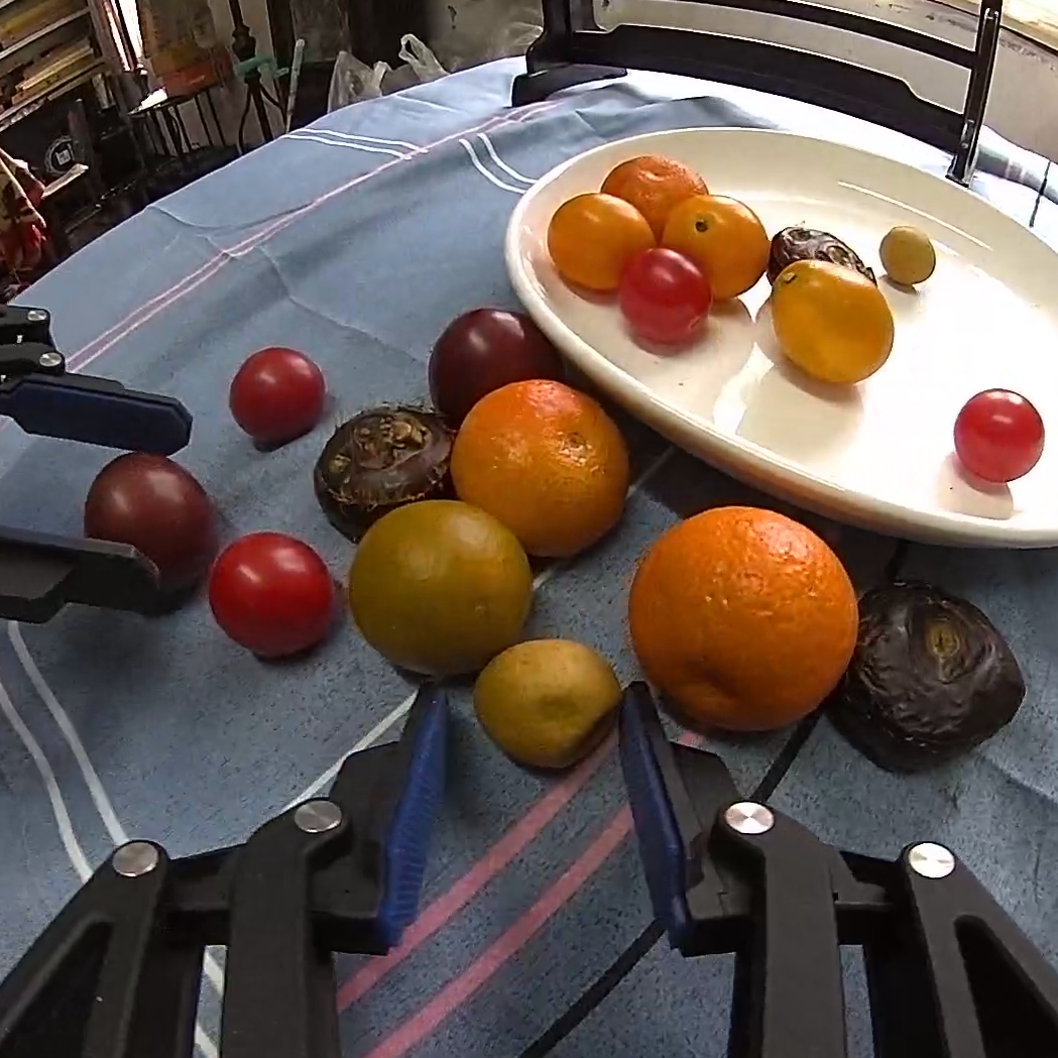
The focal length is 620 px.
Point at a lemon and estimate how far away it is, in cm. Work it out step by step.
Location: (545, 696)
Edges: (501, 748), (590, 649)
Apparent size = √((590 - 501)² + (748 - 649)²) = 133 px
Actual size ≈ 2.6 cm
Distance = focal length · actual size / apparent size = 620 · 2.6 / 133 = 12.1 cm
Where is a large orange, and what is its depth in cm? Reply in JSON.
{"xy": [741, 610], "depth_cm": 10.1}
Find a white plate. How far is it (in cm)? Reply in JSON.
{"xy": [1005, 314], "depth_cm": 19.8}
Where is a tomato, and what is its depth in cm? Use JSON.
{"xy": [270, 591], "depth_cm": 12.9}
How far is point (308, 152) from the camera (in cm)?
36.2
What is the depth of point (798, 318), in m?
0.15
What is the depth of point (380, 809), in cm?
8.2
